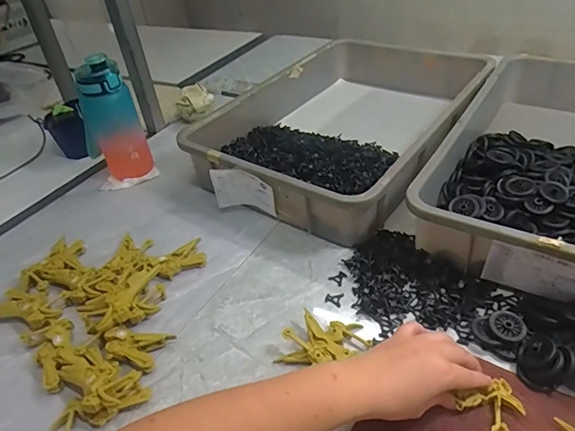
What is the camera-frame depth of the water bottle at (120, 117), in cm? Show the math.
Edge pixels: (88, 56), (130, 181)
True span across the view ≈ 23.4 cm
Apparent span = √((130 − 88)² + (181 − 56)²) = 132 px
Focal length ≈ 440 px
Depth = focal length × true span / apparent span = 440 × 23.4 / 132 = 78.0 cm
